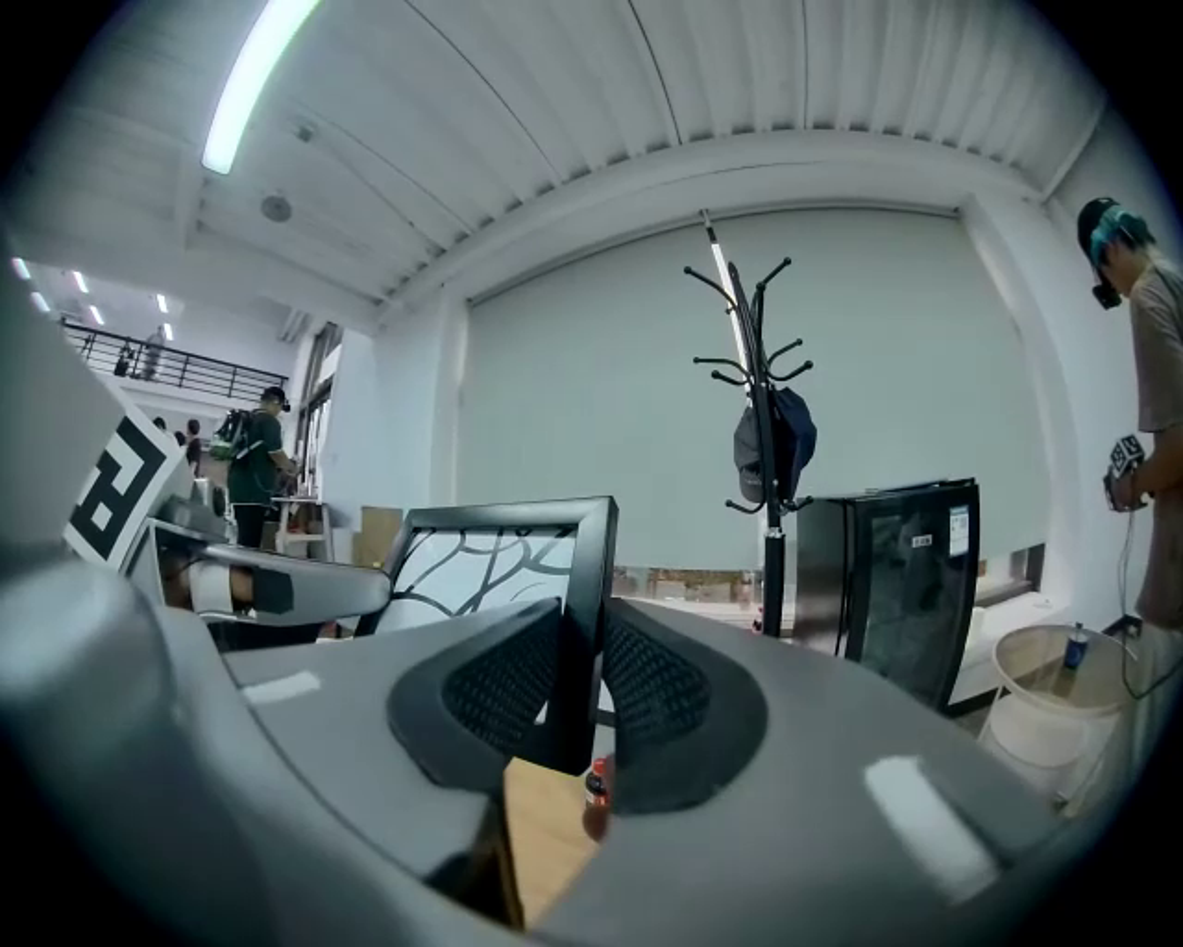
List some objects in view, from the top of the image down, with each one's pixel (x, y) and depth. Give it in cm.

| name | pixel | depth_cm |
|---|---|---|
| black coat rack | [756, 378] | 60.6 |
| cardboard box | [379, 526] | 169.6 |

